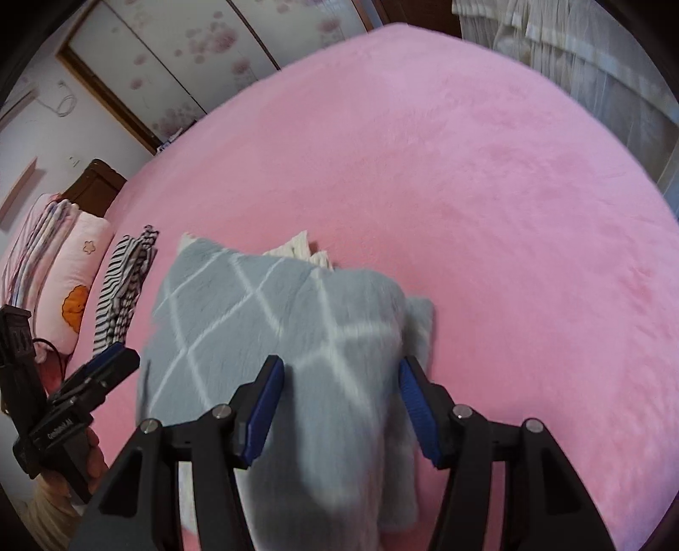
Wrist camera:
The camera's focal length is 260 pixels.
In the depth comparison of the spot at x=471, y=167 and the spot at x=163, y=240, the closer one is the spot at x=471, y=167.
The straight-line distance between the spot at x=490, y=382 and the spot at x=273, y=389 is 12.3 cm.
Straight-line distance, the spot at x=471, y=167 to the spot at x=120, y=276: 58.9 cm.
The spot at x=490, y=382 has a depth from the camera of 13.2 cm.
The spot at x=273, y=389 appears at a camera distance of 9.8 cm.
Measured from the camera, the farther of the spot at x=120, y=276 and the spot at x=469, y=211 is the spot at x=120, y=276.
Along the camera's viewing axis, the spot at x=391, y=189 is 22.4 cm out.
